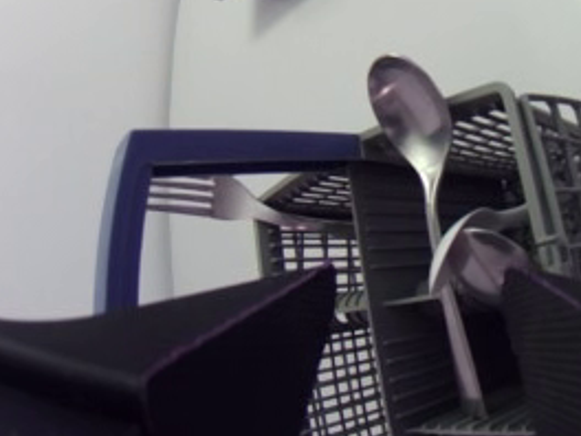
Which is nearer to us in this shot, the spot at (538,25) or the spot at (234,18)? Tell me briefly. Looks like the spot at (538,25).
What is the depth value of the upright spoon at (406,111)? Answer in a sentence. The depth is 5.9in.
Give me the direct distance from the upright spoon at (406,111) to the spot at (355,164). Tell me briefly. Around 1.6in.
